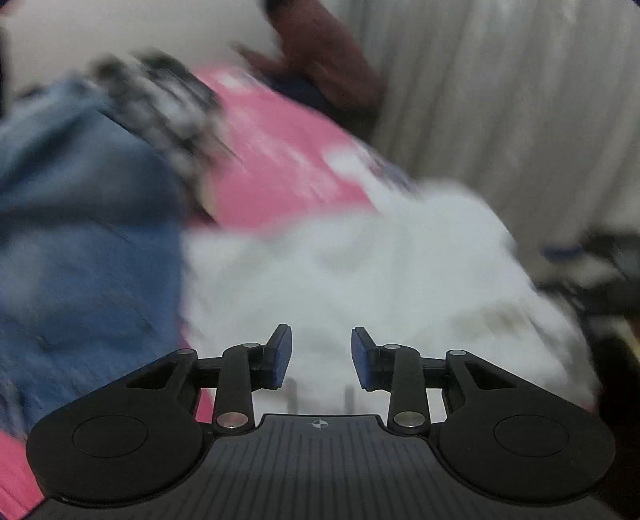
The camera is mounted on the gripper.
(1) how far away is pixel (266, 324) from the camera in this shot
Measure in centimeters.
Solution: 24.1 centimeters from the camera.
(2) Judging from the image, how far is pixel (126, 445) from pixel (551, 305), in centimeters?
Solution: approx 43.3 centimeters
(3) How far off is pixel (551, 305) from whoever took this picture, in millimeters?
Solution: Maybe 312 millimeters.
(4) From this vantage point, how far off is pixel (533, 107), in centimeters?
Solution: Roughly 76.5 centimeters.
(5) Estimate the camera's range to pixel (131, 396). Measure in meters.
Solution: Somewhere near 0.061 meters.
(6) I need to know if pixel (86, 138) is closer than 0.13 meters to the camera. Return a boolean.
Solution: false
